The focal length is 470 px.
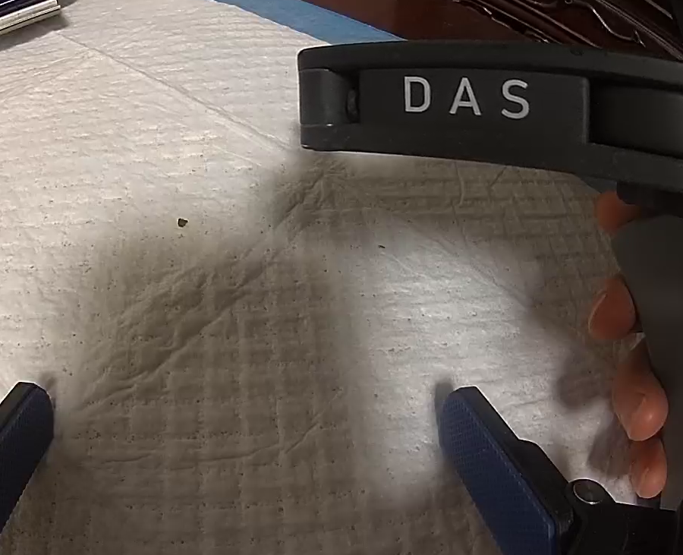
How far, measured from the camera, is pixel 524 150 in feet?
0.231

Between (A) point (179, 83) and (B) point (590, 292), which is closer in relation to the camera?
(B) point (590, 292)

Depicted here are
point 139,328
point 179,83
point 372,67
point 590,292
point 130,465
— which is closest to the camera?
point 372,67

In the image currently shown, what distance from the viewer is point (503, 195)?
0.175 m

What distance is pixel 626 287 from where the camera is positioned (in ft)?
0.338

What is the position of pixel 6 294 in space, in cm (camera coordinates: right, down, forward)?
(-10.0, 0.6, 11.5)

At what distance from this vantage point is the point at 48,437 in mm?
95

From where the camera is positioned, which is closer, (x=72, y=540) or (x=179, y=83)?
(x=72, y=540)

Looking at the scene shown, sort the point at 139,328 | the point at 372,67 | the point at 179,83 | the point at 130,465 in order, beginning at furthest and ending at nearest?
the point at 179,83, the point at 139,328, the point at 130,465, the point at 372,67

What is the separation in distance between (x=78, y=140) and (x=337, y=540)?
0.165m

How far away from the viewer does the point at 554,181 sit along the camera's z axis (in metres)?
0.187

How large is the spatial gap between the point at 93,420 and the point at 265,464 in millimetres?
45

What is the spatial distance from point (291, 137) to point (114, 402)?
11.6 cm

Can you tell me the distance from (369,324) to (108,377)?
0.073 metres

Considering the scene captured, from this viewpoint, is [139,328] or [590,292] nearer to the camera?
[139,328]

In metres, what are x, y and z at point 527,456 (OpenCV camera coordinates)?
(0.039, 0.036, 0.085)

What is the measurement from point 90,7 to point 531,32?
46.7cm

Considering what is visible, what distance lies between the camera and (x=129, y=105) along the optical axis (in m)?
0.171

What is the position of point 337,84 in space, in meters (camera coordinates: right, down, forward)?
(0.000, -0.034, 0.079)

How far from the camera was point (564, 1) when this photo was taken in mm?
412

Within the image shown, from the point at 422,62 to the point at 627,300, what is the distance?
3.07 inches

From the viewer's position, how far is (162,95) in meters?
0.176

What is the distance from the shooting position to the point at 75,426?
0.100 m
